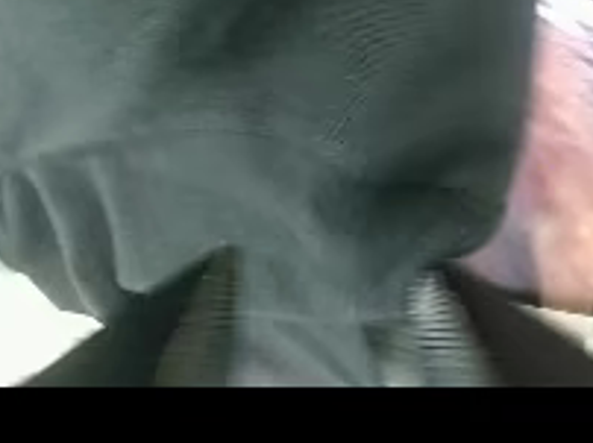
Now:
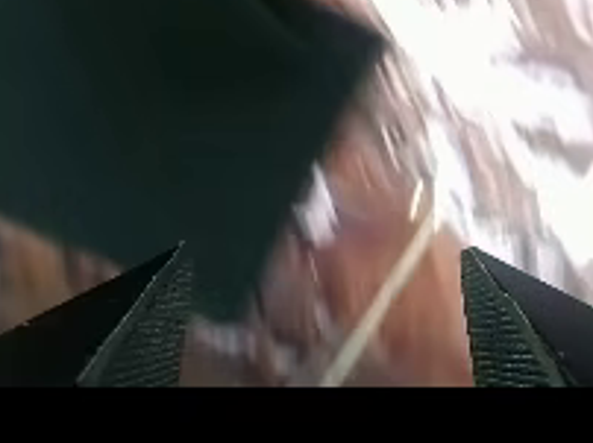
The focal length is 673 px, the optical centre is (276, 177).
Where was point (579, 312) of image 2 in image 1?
on the gripper
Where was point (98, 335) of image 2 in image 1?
on the gripper
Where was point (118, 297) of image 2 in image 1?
on the gripper
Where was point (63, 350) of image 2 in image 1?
on the gripper
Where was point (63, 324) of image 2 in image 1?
on the gripper
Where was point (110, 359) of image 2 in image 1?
on the gripper
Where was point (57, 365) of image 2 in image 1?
on the gripper
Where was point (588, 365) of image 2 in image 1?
on the gripper
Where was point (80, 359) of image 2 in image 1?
on the gripper
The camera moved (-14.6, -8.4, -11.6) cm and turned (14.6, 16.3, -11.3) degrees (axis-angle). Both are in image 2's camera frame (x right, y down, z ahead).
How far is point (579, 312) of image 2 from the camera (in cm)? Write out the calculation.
Same point in image 1: it moves with the camera, so can't triangulate
Depth by eye: about 13.1 cm
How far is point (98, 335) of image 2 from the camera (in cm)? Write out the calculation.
Same point in image 1: it moves with the camera, so can't triangulate
Depth by eye: about 12.6 cm
